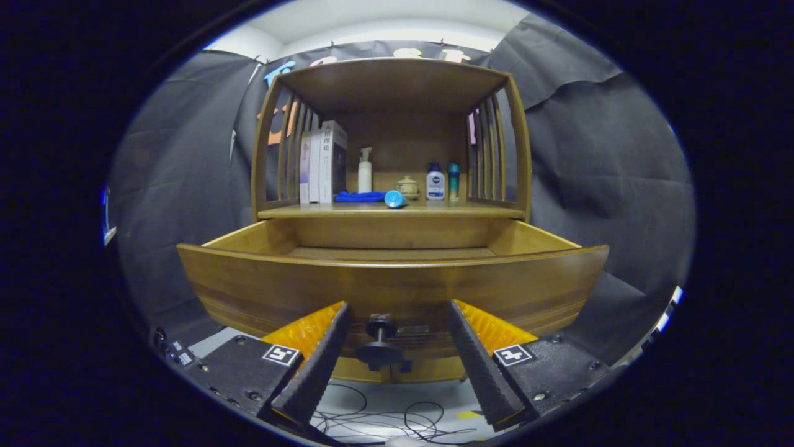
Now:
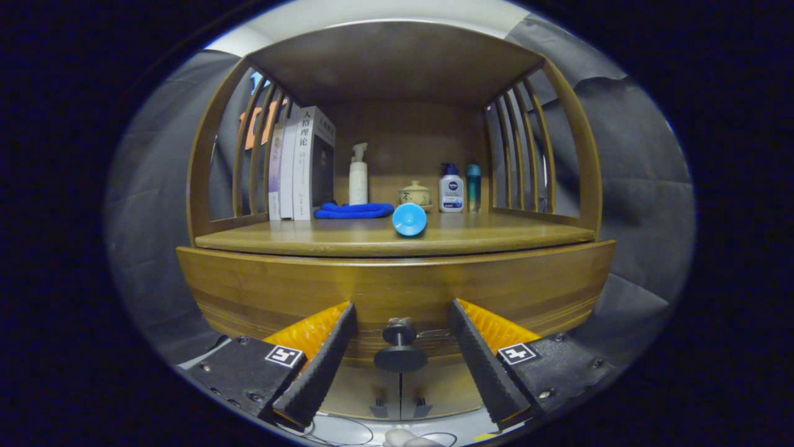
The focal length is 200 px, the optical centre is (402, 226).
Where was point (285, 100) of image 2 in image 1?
[308, 111]
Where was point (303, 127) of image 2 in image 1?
[325, 137]
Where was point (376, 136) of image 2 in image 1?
[379, 140]
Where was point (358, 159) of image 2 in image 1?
[365, 159]
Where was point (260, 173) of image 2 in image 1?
[292, 169]
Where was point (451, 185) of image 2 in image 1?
[435, 179]
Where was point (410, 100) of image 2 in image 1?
[406, 111]
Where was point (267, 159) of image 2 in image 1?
[298, 159]
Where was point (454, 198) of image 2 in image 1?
[437, 189]
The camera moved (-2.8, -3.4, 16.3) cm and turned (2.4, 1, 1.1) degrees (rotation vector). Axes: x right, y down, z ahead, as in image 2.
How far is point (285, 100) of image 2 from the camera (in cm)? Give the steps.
Match in image 1: (308, 111)
Lens distortion: too large to triangulate
Depth ≈ 32.1 cm
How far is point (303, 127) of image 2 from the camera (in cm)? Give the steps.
Match in image 1: (325, 137)
Lens distortion: too large to triangulate
Depth ≈ 31.0 cm
